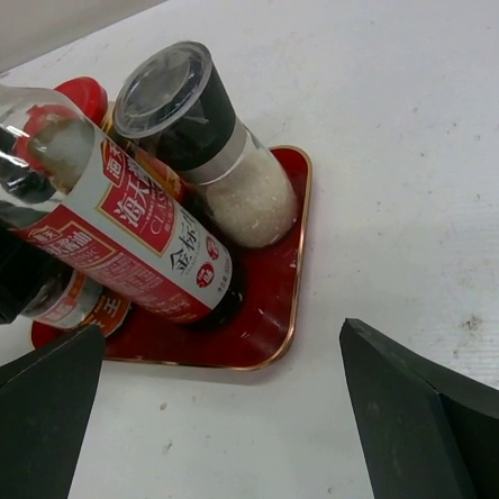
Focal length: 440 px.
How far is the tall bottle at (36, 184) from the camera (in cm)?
19.2
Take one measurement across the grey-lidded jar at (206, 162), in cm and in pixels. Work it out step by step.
True size ≈ 13.6 cm
Opposite edges: (144, 62), (260, 247)
Apparent size = √((260 − 144)² + (247 − 62)²) = 218 px
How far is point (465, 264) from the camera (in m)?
0.249
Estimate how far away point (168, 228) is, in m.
0.233
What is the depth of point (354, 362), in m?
0.133
